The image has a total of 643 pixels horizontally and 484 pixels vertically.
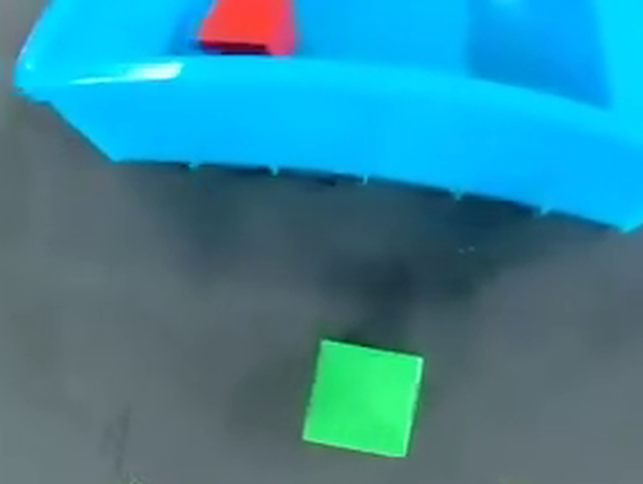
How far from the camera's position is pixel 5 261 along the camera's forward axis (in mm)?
188

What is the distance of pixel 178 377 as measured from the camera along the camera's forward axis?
16.6 centimetres

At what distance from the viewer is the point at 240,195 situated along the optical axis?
0.610 ft

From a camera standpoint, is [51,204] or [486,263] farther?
[51,204]

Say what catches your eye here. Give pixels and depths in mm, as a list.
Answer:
- blue plastic box [391, 140]: 147 mm
- green cube [363, 398]: 132 mm
- red cube [247, 21]: 173 mm

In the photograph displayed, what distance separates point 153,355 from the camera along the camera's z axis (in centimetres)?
16.9

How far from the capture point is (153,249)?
0.597 ft

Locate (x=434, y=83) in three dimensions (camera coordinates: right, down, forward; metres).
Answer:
(0.027, -0.040, 0.112)

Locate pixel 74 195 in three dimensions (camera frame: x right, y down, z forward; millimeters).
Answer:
(-109, -25, 194)

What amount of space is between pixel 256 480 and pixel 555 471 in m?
0.108

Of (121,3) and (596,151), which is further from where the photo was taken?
(121,3)

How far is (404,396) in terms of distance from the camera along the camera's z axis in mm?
132

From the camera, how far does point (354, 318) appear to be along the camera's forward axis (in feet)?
0.549

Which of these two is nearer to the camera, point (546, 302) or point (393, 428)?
point (393, 428)

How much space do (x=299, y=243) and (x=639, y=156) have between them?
11.9cm

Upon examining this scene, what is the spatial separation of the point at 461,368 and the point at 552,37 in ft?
0.526

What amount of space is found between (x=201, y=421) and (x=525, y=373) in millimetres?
117

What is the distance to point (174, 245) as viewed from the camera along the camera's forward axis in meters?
0.182
